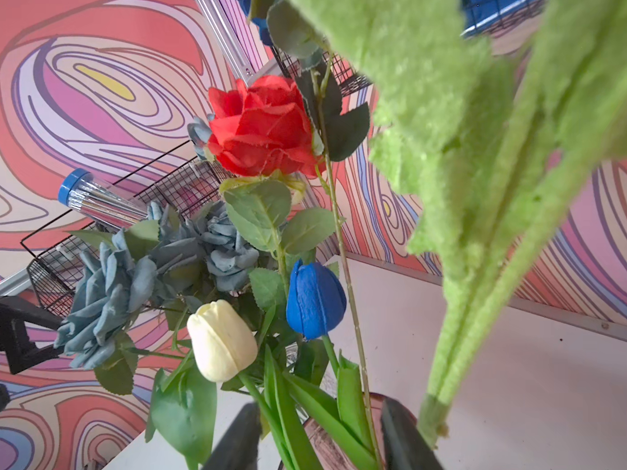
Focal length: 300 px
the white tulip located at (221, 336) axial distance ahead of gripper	7.2 centimetres
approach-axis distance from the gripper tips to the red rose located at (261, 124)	12.8 centimetres
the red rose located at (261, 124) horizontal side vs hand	left
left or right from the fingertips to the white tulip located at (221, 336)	left
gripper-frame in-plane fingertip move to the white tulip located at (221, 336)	left 6.0 centimetres; down 3.5 centimetres
